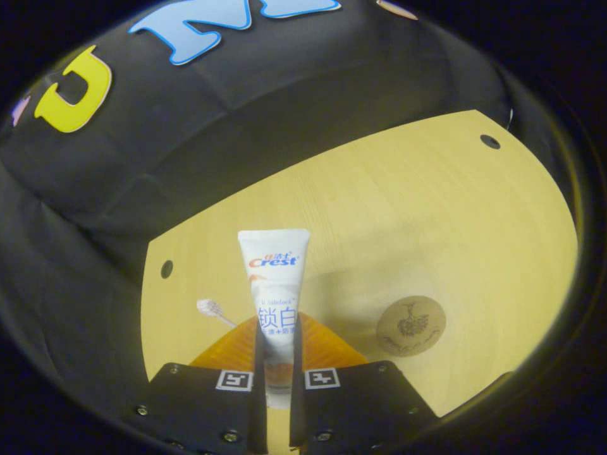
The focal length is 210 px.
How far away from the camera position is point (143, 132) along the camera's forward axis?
0.969 feet

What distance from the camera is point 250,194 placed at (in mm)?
457

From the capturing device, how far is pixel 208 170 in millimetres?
443

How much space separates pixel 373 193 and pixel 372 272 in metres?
0.155

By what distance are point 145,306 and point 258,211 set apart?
42.5 centimetres

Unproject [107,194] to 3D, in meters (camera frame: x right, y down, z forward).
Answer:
(-0.572, -0.120, 0.379)

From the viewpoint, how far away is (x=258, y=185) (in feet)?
1.519

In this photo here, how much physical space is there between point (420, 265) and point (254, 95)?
436 millimetres

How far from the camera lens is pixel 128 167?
349 mm

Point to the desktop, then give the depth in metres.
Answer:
(410, 208), 0.292 metres

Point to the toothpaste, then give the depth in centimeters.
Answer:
(275, 285), 12.2 centimeters

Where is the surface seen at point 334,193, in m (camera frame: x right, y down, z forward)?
(0.057, -0.072, 0.367)

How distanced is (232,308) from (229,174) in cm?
35.9

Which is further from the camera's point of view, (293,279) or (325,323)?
(325,323)

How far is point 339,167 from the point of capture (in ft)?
1.316

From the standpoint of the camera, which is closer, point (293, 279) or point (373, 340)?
point (293, 279)

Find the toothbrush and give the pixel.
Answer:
(211, 309)

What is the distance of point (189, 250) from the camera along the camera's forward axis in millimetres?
423

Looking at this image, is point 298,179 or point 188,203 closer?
point 298,179

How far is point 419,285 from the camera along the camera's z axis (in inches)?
8.98

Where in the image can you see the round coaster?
(410, 326)
